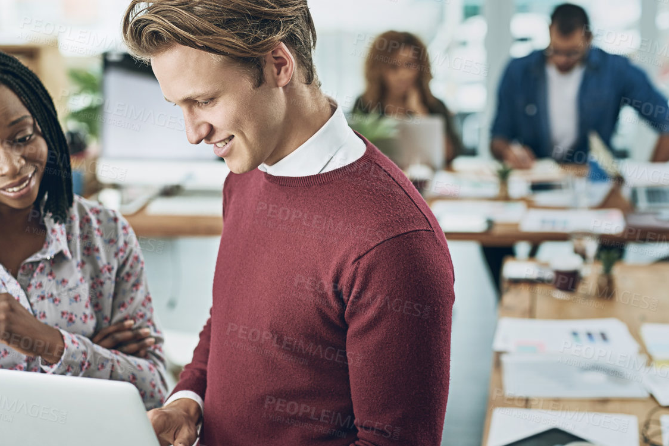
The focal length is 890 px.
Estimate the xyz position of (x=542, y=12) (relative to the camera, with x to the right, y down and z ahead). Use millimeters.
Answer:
(1428, -1445, 6131)

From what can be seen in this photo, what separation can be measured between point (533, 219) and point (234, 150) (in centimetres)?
247

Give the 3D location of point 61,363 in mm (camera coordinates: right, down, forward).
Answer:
(-431, 221, 1390)

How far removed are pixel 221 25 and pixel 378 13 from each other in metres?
5.43

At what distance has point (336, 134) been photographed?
46.6 inches

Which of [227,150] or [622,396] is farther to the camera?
[622,396]

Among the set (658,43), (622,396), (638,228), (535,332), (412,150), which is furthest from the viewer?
(658,43)

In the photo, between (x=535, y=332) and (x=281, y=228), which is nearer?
(x=281, y=228)

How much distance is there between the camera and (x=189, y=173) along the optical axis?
3.83m

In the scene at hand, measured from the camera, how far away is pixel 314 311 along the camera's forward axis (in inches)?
44.7

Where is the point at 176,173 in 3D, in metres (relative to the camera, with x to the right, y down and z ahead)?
(-0.66, -0.20, 3.70)

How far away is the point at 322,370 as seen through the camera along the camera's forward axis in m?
1.17

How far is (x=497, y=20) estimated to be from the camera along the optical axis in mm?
6124

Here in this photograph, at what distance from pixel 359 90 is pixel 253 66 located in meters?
5.46

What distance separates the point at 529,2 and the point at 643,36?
786 mm

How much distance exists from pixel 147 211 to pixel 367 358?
2598mm

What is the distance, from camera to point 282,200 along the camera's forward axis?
1.21 m

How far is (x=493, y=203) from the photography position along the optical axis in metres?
3.71

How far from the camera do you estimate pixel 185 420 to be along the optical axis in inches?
53.9

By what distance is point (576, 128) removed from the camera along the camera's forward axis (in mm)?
4190

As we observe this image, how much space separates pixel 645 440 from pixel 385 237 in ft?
3.71

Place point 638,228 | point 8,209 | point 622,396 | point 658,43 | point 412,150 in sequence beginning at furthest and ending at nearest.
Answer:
point 658,43 → point 412,150 → point 638,228 → point 622,396 → point 8,209

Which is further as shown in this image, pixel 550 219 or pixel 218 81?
pixel 550 219
